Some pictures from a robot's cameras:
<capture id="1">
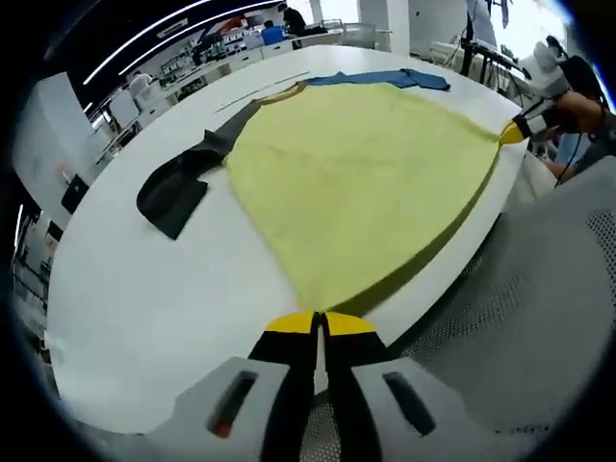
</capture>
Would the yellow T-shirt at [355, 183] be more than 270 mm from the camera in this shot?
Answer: No
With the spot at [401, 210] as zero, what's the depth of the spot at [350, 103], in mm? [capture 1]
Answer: 123
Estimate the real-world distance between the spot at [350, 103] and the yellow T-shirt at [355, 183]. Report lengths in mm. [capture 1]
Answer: 192
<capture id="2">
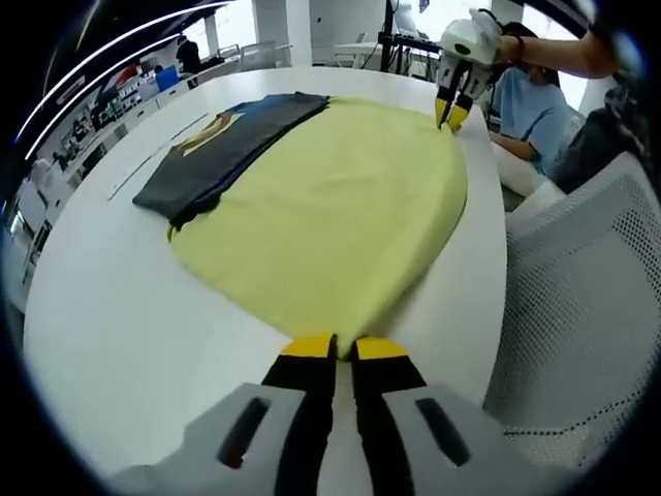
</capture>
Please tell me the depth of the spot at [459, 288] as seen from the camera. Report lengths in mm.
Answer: 144
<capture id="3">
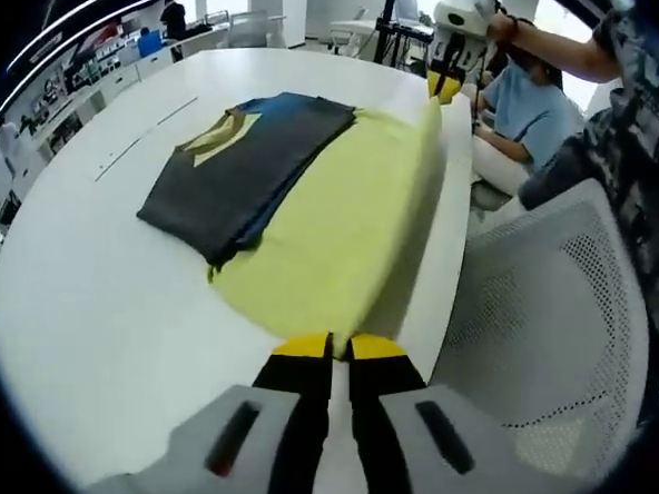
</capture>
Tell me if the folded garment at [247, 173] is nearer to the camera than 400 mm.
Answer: Yes
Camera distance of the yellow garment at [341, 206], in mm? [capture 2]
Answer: 176
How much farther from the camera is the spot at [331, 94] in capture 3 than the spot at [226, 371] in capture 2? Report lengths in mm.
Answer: 283
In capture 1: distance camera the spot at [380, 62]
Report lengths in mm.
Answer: 477
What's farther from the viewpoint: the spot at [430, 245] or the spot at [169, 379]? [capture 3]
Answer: spot at [430, 245]
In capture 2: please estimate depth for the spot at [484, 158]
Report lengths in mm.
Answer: 244
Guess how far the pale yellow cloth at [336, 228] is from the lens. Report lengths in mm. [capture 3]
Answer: 233
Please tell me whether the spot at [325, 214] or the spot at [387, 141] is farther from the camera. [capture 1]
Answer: spot at [387, 141]
